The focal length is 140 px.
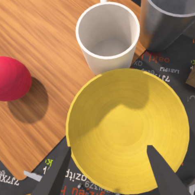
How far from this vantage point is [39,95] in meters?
0.243

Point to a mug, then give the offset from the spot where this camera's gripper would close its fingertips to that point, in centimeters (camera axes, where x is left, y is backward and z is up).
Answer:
(107, 36), offset (-0.9, -12.5, 14.7)

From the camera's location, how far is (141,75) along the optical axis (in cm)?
18.3

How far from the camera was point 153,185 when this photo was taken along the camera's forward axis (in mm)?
152

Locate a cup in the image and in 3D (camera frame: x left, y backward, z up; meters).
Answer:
[166,23], at (-0.081, -0.155, 0.086)

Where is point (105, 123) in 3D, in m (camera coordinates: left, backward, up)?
(-0.013, -0.217, -0.042)

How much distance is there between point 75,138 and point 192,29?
273mm

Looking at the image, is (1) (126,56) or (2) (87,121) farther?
(2) (87,121)

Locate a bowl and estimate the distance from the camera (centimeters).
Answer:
(126,129), 21.1 centimeters

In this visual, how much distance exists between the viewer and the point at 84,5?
0.875ft

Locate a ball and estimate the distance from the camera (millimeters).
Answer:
[4,78], 189 millimeters

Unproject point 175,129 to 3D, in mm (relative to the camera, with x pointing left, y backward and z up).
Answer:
(-103, -175, -43)

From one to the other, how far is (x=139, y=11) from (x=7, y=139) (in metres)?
0.321

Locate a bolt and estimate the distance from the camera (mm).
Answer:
[83,188], 206 mm

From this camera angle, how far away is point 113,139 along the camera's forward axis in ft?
0.691

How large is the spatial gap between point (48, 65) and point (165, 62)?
0.208 metres

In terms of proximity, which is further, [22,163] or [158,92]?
[22,163]

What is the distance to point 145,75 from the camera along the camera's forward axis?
0.180 meters

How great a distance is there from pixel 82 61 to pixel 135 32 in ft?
0.353

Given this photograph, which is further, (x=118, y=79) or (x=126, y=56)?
(x=118, y=79)

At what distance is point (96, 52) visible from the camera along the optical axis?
0.241 metres

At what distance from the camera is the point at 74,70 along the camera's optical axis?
9.62 inches
